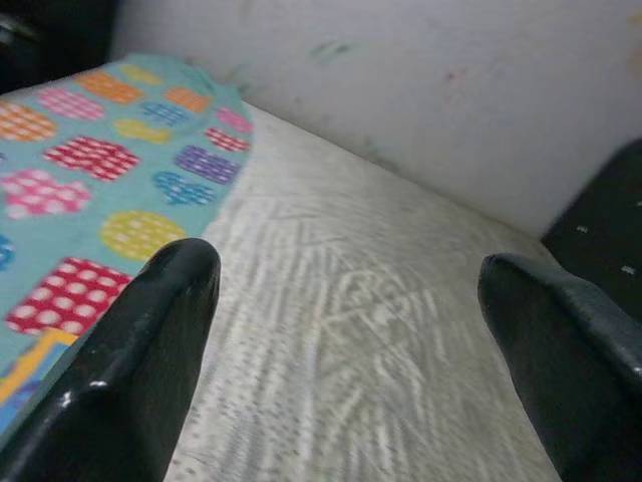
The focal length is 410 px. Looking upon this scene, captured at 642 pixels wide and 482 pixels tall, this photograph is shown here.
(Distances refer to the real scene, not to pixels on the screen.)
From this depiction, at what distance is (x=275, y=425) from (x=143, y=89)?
3.313 ft

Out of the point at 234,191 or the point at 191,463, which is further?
the point at 234,191

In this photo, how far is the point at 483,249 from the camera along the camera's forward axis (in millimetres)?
1360

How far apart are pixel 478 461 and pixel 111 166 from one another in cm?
82.9

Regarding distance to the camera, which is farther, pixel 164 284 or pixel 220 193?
pixel 220 193

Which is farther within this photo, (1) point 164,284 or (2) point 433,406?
(2) point 433,406

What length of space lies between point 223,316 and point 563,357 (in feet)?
1.927

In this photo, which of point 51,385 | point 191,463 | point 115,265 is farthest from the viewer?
point 115,265

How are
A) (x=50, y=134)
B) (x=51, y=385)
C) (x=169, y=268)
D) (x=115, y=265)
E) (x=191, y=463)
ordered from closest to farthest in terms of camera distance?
(x=51, y=385) < (x=169, y=268) < (x=191, y=463) < (x=115, y=265) < (x=50, y=134)

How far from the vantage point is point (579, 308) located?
70 mm

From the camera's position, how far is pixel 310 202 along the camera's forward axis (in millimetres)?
1069

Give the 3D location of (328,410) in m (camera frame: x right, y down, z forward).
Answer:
(0.004, 0.234, 0.565)

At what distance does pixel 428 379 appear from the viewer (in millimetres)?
710

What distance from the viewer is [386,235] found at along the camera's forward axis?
1110mm

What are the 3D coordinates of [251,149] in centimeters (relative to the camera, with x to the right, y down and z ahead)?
(-21.3, -26.3, 117.0)

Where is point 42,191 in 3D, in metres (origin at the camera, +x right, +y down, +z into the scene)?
(-0.463, -0.081, 0.665)

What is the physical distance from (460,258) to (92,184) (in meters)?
0.964

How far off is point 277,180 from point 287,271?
382mm

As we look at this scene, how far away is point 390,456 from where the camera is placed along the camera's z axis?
0.548 meters

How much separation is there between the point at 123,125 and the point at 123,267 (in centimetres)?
49.1

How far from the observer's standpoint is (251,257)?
30.08 inches

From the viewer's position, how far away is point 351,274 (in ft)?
2.863

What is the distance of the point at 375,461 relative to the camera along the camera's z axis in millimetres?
531
